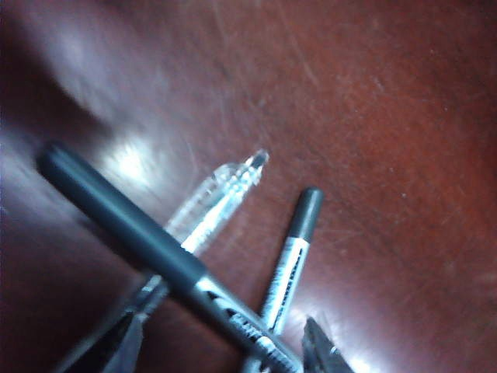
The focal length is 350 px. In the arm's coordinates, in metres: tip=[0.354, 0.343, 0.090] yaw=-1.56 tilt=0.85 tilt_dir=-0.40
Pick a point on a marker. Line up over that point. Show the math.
Marker: pixel (147, 248)
Where the gripper would land: (206, 316)
Gap right in the image: about -0.020 m
Gap up in the image: about 0.019 m
Image right, in the arm's axes = (cos(yaw), sin(yaw)) = (cos(-1.56), sin(-1.56)) = (0.011, -1.000)
Image up, in the arm's axes = (-sin(yaw), cos(yaw)) = (1.000, 0.011)
Move = gap right * image right + gap up * image up = -0.020 * (0.011, -1.000) + 0.019 * (1.000, 0.011) = (0.019, 0.020) m
Target = tip + move = (0.354, 0.343) + (0.019, 0.020) = (0.373, 0.363) m
Distance to move = sqrt(0.019^2 + 0.020^2) = 0.028 m
Lined up before the move (within 0.02 m)? 0.028 >= 0.02, so no
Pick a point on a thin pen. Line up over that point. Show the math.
Thin pen: pixel (290, 263)
Where the gripper would land: (206, 316)
Gap right in the image: about 0.036 m
Gap up in the image: about 0.015 m
Image right, in the arm's axes = (cos(yaw), sin(yaw)) = (cos(-1.56), sin(-1.56)) = (0.011, -1.000)
Image up, in the arm's axes = (-sin(yaw), cos(yaw)) = (1.000, 0.011)
Move = gap right * image right + gap up * image up = 0.036 * (0.011, -1.000) + 0.015 * (1.000, 0.011) = (0.015, -0.036) m
Target = tip + move = (0.354, 0.343) + (0.015, -0.036) = (0.369, 0.307) m
Distance to move = sqrt(0.015^2 + (-0.036)^2) = 0.039 m
Lined up before the move (within 0.02 m)? 0.039 >= 0.02, so no
